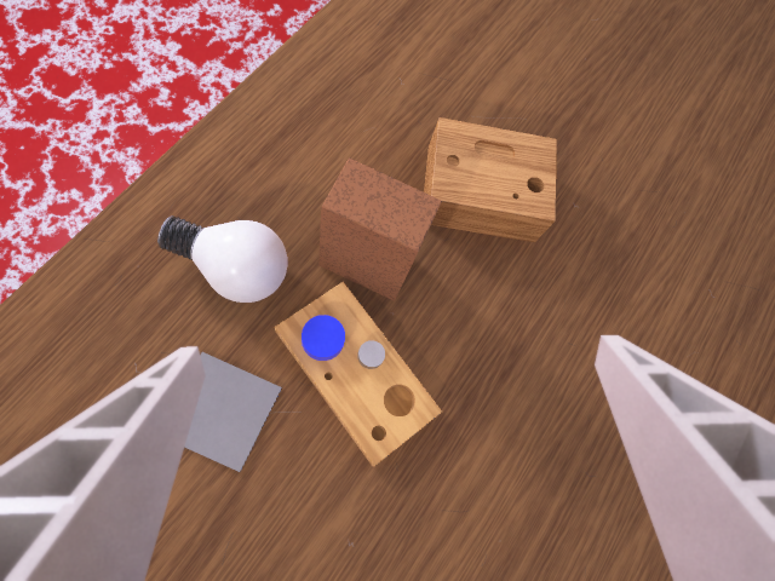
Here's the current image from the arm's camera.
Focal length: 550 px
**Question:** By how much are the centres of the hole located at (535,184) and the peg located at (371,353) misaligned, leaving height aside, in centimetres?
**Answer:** 18.4

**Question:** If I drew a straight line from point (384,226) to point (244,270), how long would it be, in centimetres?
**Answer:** 10.0

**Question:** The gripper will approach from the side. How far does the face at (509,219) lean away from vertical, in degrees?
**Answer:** 1

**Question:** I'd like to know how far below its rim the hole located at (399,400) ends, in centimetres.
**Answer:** 1.2

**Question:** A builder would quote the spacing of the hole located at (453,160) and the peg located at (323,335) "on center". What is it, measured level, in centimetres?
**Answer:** 16.9

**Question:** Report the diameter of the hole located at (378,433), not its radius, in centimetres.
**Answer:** 1.0

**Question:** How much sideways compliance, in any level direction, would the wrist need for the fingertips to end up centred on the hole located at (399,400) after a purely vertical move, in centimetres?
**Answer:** 5.3

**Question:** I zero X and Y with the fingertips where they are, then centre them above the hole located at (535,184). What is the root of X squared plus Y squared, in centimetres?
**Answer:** 24.5

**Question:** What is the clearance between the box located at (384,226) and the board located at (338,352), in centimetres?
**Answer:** 0.8

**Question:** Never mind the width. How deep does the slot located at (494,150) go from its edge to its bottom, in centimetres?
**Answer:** 0.4

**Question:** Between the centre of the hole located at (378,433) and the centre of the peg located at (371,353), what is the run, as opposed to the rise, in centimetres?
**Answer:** 5.4

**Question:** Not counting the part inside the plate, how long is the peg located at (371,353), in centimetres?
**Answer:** 0.8

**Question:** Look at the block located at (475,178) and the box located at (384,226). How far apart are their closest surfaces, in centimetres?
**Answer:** 3.2

